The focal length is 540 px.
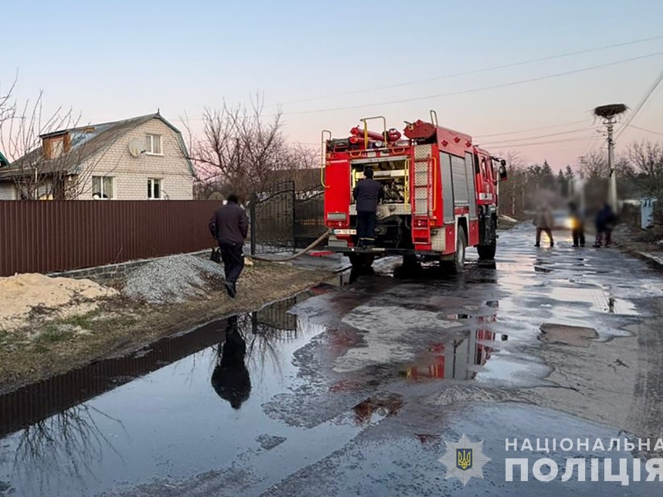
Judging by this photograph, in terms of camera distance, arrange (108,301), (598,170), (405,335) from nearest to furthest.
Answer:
1. (598,170)
2. (405,335)
3. (108,301)

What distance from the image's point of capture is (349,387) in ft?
17.7

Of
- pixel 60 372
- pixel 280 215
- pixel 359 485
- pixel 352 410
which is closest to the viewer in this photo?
pixel 359 485

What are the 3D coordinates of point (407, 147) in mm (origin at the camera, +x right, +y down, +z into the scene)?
(1680, -2249, 12101)

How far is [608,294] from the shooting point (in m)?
10.6

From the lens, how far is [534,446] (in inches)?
160

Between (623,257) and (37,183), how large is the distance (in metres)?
17.0

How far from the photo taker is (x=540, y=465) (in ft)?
12.4

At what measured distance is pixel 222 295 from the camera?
34.2 feet

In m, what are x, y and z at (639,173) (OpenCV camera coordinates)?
(1.82, -0.44, 3.23)

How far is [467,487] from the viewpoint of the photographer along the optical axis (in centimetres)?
350

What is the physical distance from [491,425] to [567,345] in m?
3.00

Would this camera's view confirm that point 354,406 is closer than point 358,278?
Yes

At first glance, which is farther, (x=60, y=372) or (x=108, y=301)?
(x=108, y=301)

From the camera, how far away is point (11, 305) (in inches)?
299

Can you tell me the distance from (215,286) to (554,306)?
251 inches

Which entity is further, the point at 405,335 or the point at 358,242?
the point at 358,242

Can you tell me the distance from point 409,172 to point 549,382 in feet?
23.9

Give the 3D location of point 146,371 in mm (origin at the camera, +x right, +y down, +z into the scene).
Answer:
(-2059, 1369, 6054)

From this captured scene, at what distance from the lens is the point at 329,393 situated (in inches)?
206

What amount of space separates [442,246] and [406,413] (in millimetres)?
7732

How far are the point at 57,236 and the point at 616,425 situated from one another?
9036mm

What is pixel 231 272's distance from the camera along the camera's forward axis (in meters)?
10.3
